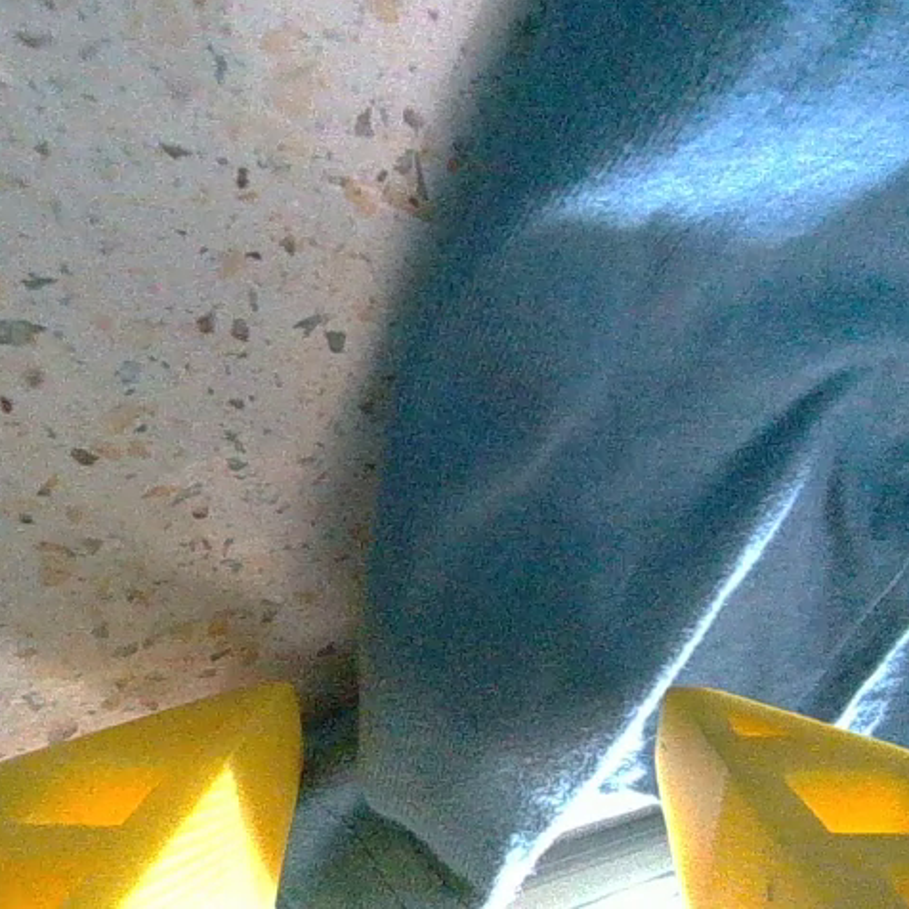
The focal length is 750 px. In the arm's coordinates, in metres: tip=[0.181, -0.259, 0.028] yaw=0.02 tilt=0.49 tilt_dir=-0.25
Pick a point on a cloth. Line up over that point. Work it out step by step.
Cloth: at (732, 432)
Going straight down, the gripper lands at: (434, 649)
Gap right in the image ≈ 0.047 m
Gap up in the image ≈ 0.022 m
Image right, in the arm's axes = (cos(yaw), sin(yaw)) = (cos(0.02), sin(0.02)) = (1.000, 0.020)
Image up, in the arm's axes = (-sin(yaw), cos(yaw)) = (-0.020, 1.000)
Move = gap right * image right + gap up * image up = 0.047 * (1.000, 0.020) + 0.022 * (-0.020, 1.000) = (0.047, 0.023) m
New position = tip + move = (0.181, -0.259) + (0.047, 0.023) = (0.228, -0.236) m
Length of the move = sqrt(0.047^2 + 0.023^2) = 0.052 m
Lined up to begin with (within 0.02 m)? 0.052 >= 0.02, so no
